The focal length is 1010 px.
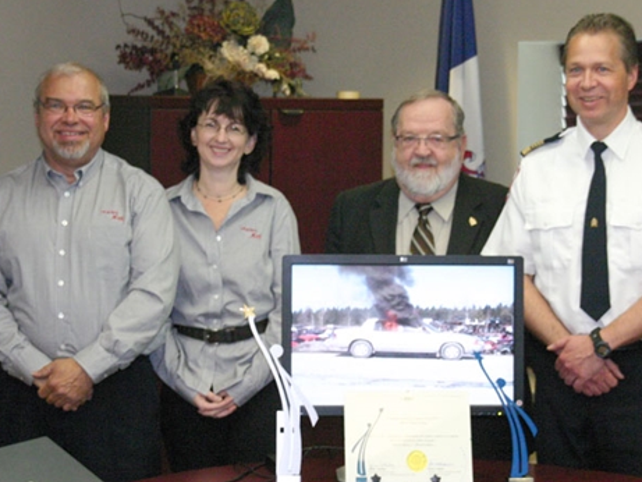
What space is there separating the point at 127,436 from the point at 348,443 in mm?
990

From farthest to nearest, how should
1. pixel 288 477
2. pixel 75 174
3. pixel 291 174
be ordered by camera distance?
pixel 291 174
pixel 75 174
pixel 288 477

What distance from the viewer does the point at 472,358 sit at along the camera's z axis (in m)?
2.10

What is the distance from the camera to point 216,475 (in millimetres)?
2180

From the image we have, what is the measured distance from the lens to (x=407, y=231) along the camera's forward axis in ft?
9.38

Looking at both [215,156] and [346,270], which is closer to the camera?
[346,270]

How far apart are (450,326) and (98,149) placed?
128cm

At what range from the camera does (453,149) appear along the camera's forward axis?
281 centimetres

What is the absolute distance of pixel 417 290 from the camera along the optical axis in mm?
2102

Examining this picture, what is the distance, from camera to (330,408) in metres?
2.10

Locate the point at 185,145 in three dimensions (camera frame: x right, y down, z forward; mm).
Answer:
(-398, -281, 2968)

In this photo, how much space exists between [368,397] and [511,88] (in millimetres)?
2686

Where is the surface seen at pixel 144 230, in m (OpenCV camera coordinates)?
(-0.49, -0.03, 2.77)

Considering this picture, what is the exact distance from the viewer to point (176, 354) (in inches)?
110

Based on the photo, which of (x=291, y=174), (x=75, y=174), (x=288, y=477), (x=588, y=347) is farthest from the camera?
(x=291, y=174)

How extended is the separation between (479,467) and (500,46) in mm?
2573

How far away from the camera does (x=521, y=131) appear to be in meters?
4.34

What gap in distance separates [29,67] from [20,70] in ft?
0.19

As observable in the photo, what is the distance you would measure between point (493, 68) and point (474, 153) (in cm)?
43

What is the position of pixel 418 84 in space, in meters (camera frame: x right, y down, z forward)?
(0.45, -0.72, 4.63)

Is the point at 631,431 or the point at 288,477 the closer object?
the point at 288,477

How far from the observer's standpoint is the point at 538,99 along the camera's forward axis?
14.4ft
